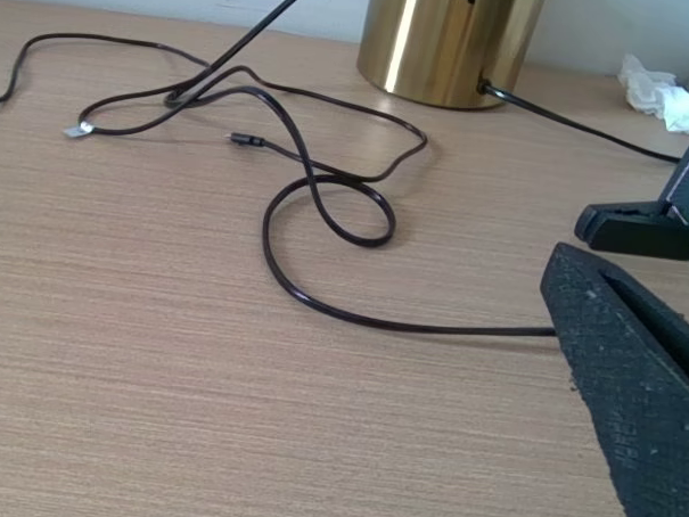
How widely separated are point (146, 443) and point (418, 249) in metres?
0.184

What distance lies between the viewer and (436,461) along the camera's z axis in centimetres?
27.4

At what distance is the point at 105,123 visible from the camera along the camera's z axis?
42.9cm

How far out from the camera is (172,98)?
0.465 metres

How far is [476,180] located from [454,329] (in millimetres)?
144

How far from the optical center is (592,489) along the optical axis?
0.924 ft

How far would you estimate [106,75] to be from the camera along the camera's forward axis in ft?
1.574

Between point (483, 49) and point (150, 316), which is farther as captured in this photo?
point (483, 49)

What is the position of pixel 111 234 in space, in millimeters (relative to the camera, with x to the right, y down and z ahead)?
(-114, -12, 344)

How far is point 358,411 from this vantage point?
0.287 m

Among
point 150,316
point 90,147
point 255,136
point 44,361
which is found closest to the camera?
point 44,361

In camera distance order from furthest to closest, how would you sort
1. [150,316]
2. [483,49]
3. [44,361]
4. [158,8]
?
1. [158,8]
2. [483,49]
3. [150,316]
4. [44,361]

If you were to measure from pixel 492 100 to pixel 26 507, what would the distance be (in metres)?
0.419

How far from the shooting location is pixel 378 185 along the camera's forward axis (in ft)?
1.407

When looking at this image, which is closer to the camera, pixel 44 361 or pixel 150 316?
pixel 44 361

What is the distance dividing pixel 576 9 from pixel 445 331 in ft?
1.234

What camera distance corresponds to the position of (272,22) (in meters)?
0.544

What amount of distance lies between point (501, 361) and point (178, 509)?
15.9 cm

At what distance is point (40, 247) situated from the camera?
0.325 metres

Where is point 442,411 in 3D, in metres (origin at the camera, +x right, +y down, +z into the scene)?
(0.037, 0.060, 0.297)

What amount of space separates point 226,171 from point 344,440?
192 millimetres

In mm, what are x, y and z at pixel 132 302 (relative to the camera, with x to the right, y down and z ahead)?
(-92, 19, 307)

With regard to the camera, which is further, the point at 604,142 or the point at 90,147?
the point at 604,142
